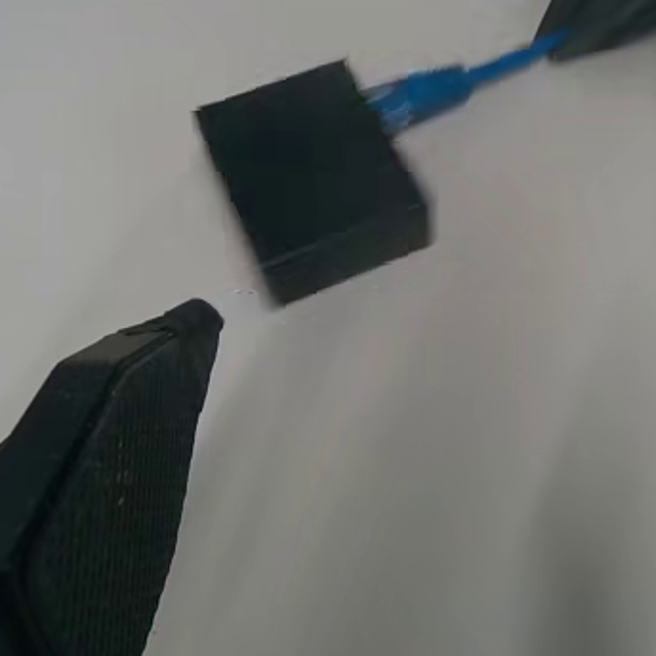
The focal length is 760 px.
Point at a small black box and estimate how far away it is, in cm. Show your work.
Location: (328, 205)
Edges: (236, 210), (390, 143)
Apparent size = √((390 - 236)² + (210 - 143)²) = 168 px
True size ≈ 4.1 cm
Depth = focal length × true size / apparent size = 760 × 4.1 / 168 = 18.5 cm
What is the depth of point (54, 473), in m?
0.06
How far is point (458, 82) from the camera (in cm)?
21.4
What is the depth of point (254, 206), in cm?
18.0
